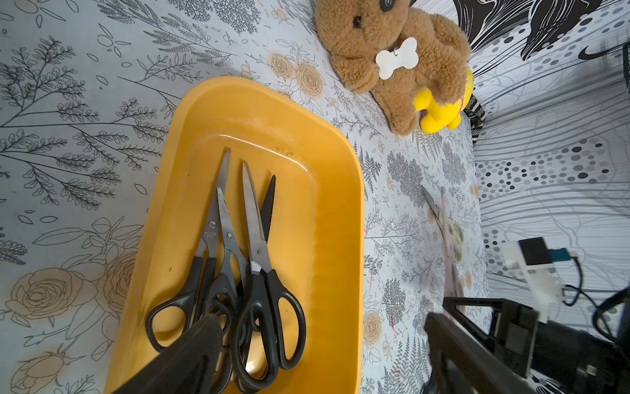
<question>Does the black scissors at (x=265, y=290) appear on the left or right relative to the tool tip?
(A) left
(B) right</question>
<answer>A</answer>
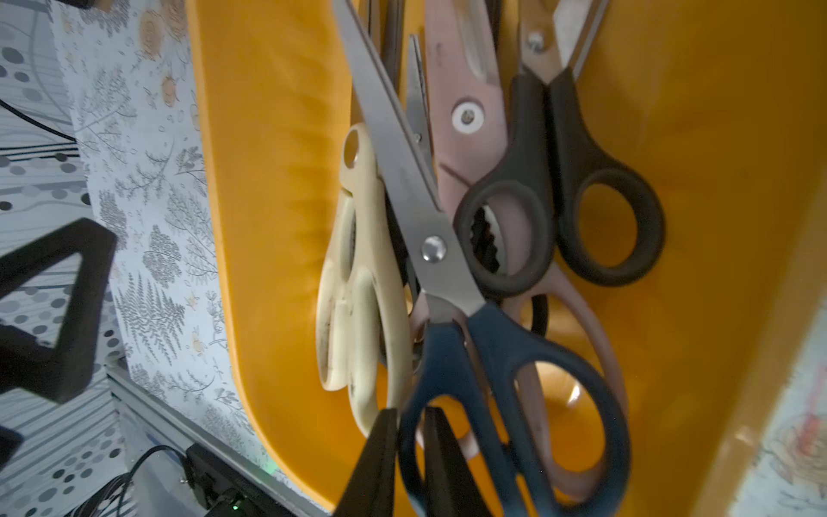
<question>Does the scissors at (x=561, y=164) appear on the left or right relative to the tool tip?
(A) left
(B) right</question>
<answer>B</answer>
